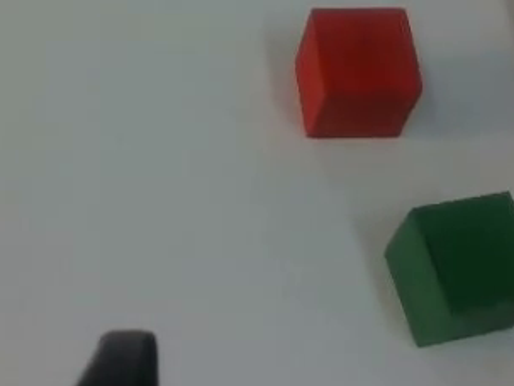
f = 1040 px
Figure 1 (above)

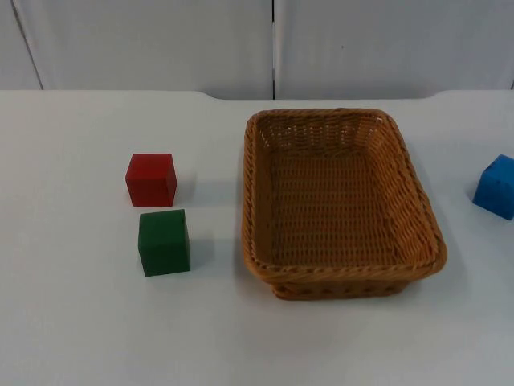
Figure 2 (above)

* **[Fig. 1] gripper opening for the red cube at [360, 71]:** 64 millimetres
